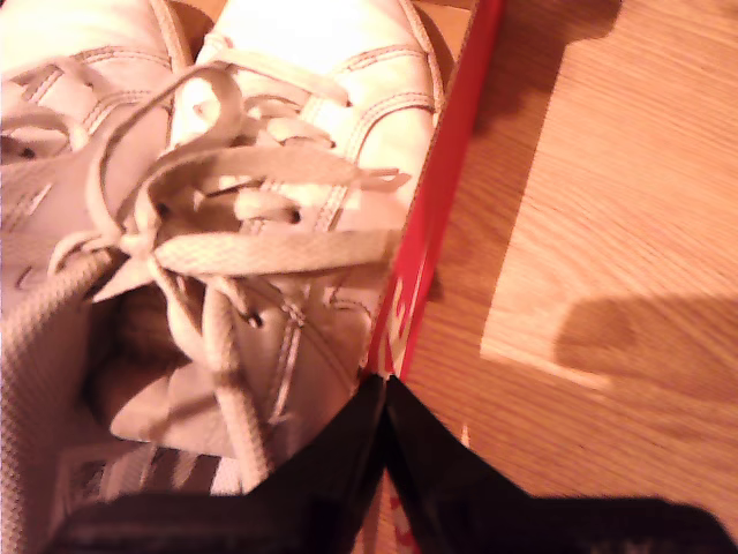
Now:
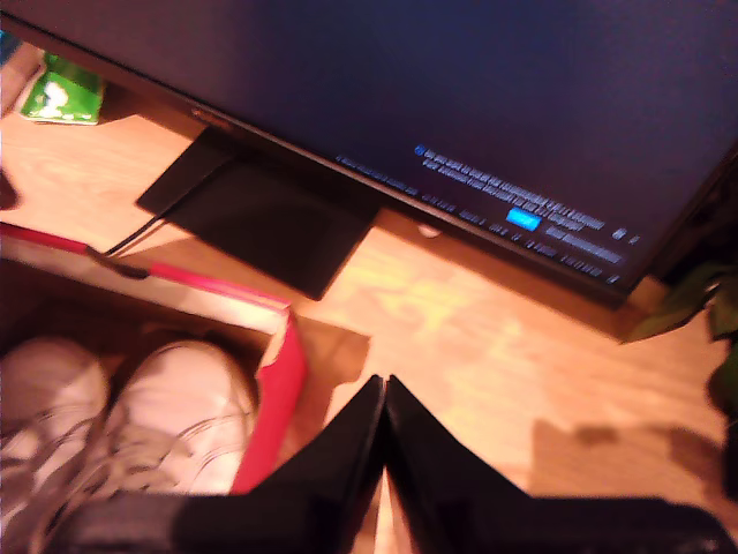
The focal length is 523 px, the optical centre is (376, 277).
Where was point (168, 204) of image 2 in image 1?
out of view
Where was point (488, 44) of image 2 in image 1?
out of view
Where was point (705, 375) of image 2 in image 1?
out of view
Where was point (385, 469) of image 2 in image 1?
on the gripper
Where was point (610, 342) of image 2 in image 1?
out of view
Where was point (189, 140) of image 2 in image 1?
out of view
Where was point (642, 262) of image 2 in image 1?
out of view
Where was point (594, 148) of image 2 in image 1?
out of view
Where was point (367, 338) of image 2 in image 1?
out of view
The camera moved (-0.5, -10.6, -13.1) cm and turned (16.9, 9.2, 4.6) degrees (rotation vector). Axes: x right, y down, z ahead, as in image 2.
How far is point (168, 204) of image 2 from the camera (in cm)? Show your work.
Match in image 1: out of view, so can't triangulate
Depth by eye ≈ 45.2 cm
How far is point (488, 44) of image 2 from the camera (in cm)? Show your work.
Match in image 1: out of view, so can't triangulate
Depth by eye ≈ 22.2 cm
